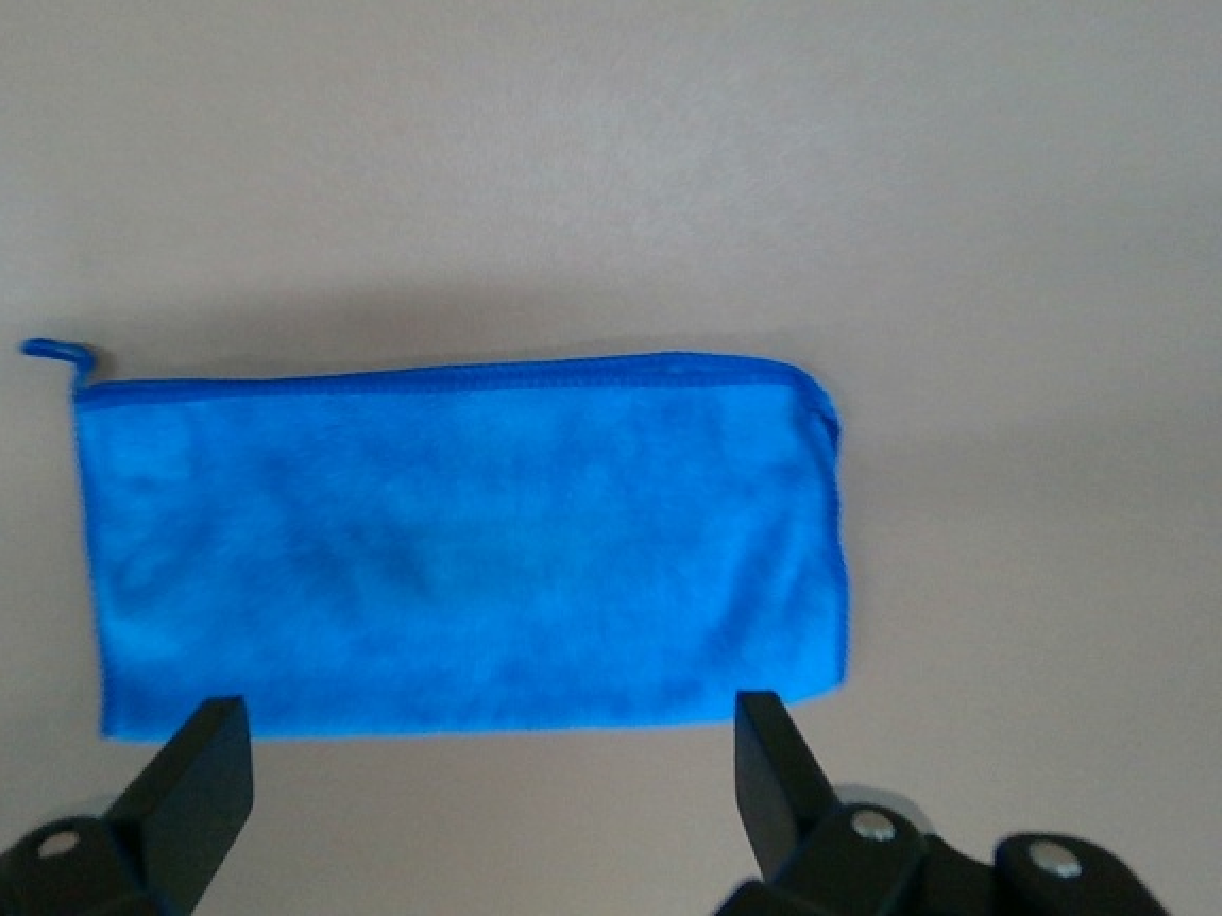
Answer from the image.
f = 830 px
1. width check, the cloth vs 0.25 m: is it wider
Return a boolean.
False
2. What's the end-to-end length of the cloth? A rough figure will do.
0.29 m.
3. distance from camera to the cloth? A rough figure will do.
0.31 m.
